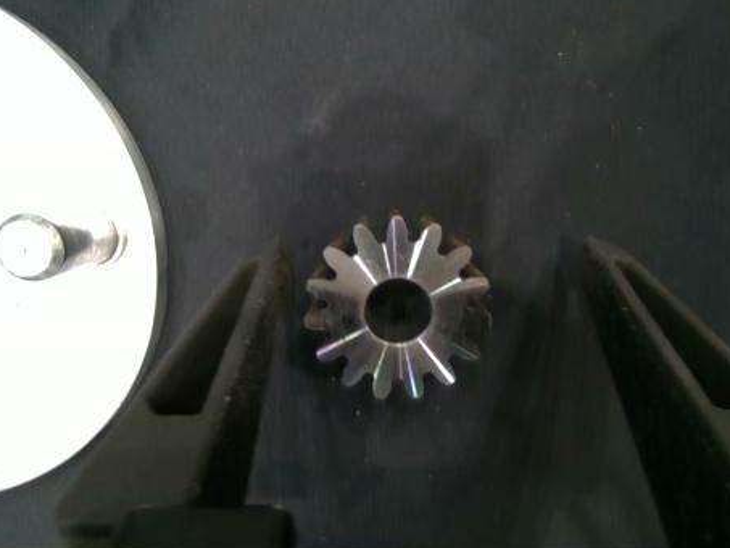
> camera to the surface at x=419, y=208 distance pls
~5.4 inches.
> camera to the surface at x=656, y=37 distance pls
~5.0 inches.
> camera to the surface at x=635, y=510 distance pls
~5.8 inches.
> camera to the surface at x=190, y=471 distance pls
~2.7 inches.
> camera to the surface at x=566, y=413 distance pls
~5.7 inches.
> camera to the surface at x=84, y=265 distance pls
~5.3 inches.
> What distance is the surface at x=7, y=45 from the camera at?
~5.0 inches.
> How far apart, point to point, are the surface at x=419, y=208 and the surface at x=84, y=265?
~3.4 inches.
